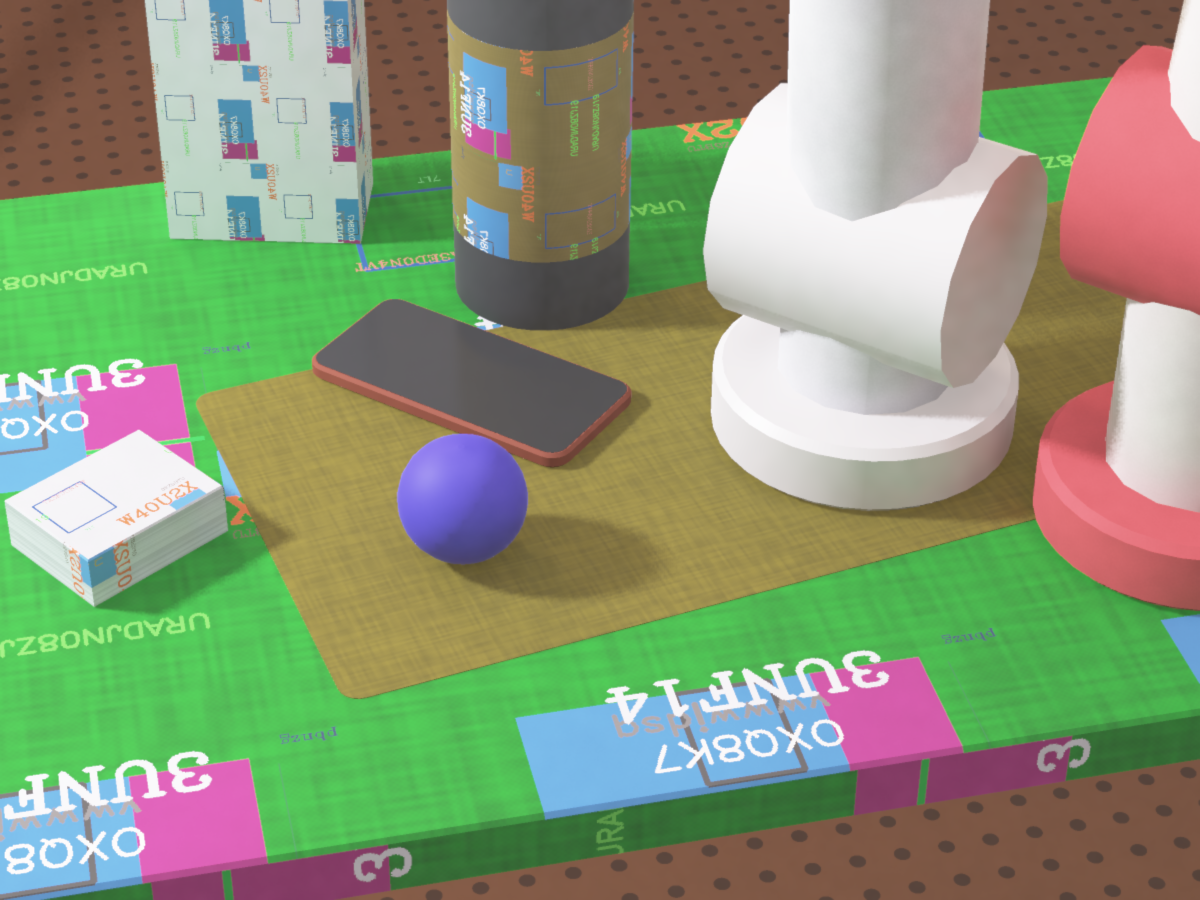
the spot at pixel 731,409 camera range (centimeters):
121.4
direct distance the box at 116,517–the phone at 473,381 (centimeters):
19.7
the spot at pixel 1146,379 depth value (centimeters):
112.8
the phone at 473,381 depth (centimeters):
126.8
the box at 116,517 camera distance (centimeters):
115.4
